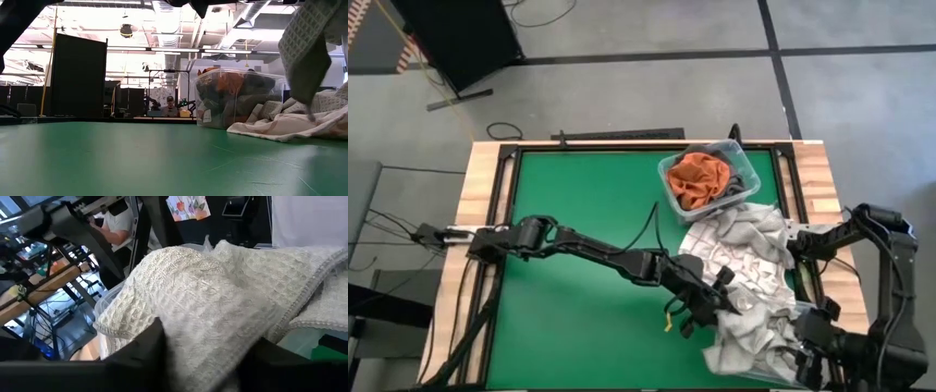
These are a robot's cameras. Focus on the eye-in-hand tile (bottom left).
**Question:** distance gripper fingertips→the grey plaid towel at <207, 299> in cm? Round it. Number only.
**Answer:** 3

